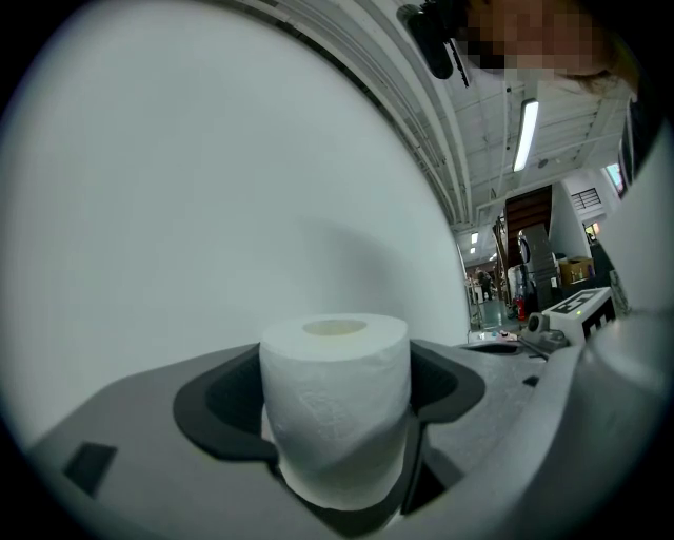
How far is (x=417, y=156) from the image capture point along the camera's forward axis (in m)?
1.377

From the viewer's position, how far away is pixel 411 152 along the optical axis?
48.99 inches

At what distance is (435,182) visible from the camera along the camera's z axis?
1749 mm

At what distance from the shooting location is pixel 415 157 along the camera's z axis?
1.362 m

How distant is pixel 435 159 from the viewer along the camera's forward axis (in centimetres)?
132.9
